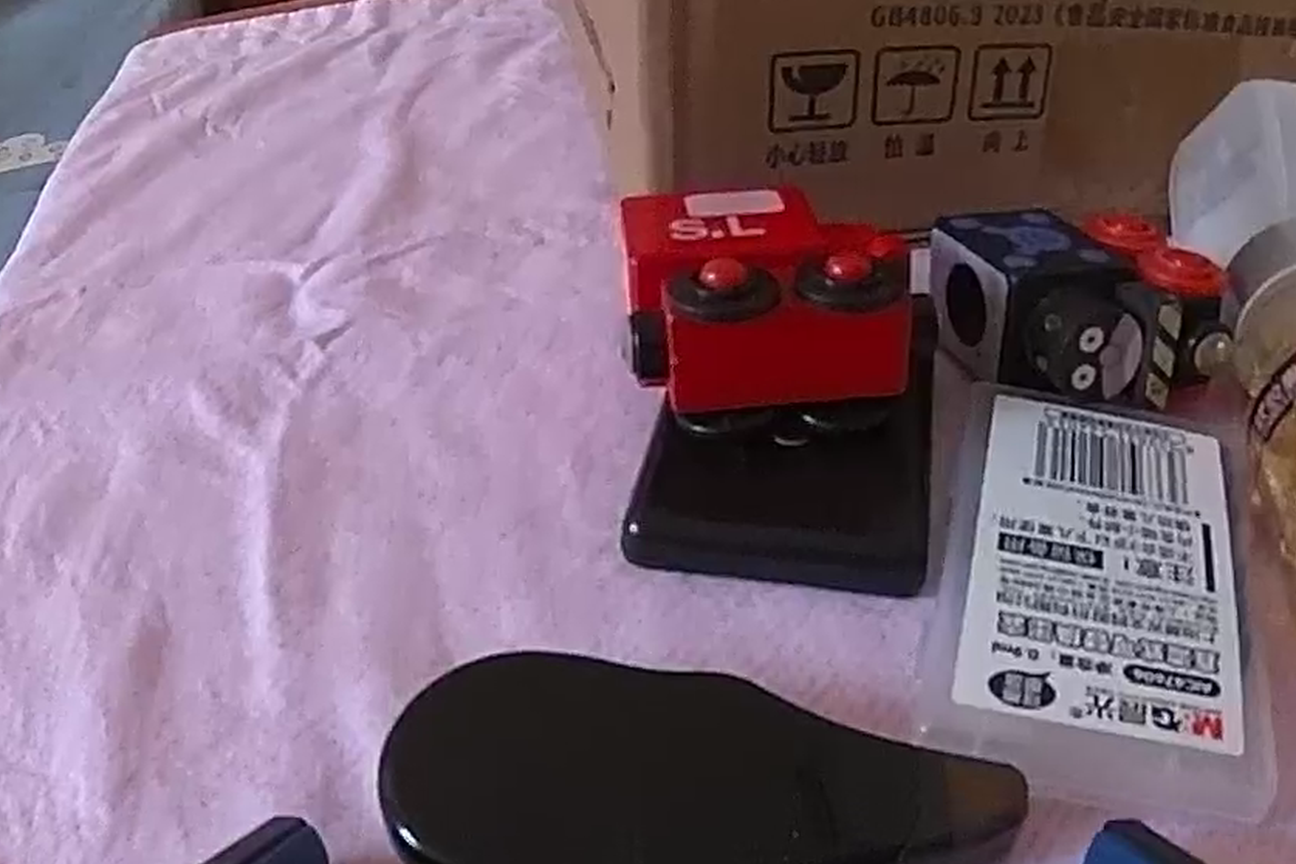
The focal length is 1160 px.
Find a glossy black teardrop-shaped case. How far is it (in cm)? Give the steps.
Location: (660, 781)
Edges: (380, 763), (1011, 843)
Span in the image = sqrt((1011 - 380)^2 + (843 - 763)^2) = 636 px
Physical span ≈ 8.5 cm
Distance from the camera = focal length * physical span / span in the image = 1160 * 8.5 / 636 = 15.5 cm
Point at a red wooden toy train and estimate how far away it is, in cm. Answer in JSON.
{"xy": [768, 308], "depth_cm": 18.5}
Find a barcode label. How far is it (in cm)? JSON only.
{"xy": [1109, 587], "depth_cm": 17.7}
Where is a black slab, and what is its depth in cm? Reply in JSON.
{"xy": [784, 517], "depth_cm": 19.1}
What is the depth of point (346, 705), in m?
0.172
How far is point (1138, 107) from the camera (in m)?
0.256
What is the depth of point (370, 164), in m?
0.306
